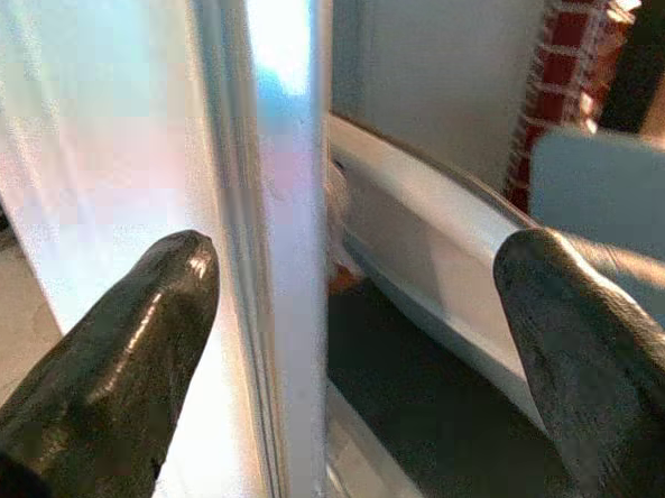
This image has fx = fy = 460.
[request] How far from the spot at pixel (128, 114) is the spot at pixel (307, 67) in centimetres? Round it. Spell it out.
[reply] six centimetres
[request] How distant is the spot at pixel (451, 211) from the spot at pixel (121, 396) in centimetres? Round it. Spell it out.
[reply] eighteen centimetres
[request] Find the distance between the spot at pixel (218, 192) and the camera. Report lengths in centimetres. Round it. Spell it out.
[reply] fifteen centimetres
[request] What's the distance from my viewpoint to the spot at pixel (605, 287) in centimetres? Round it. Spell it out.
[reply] seven centimetres
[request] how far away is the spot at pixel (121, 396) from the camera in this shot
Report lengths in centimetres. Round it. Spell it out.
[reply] six centimetres
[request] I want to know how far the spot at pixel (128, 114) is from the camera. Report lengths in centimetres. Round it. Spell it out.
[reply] fourteen centimetres
